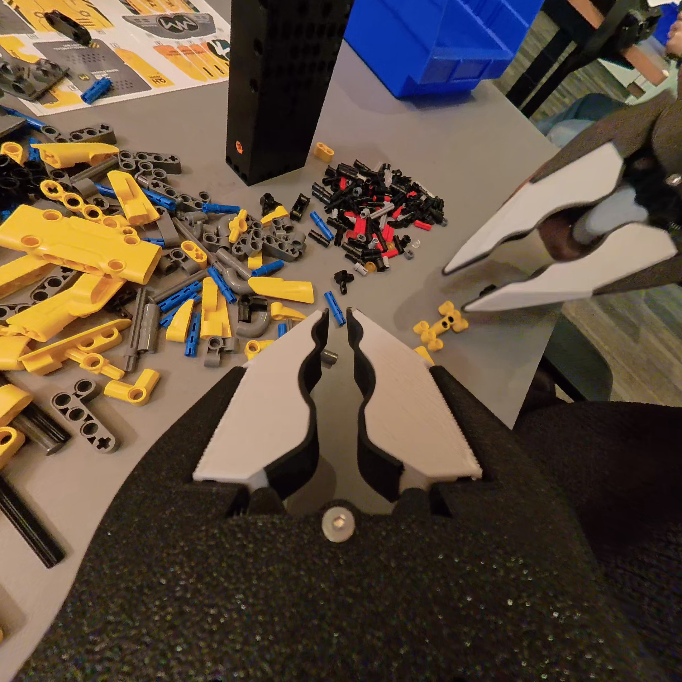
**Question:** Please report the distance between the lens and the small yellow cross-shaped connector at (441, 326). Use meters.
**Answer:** It's about 0.202 m away.

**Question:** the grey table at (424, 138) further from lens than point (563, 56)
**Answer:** no

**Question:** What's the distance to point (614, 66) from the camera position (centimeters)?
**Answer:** Roughly 383.6 cm from the viewpoint.

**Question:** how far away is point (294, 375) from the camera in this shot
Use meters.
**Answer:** That's 0.091 m.

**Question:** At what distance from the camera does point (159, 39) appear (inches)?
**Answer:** Roughly 8.8 in.

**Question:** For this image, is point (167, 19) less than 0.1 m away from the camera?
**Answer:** no

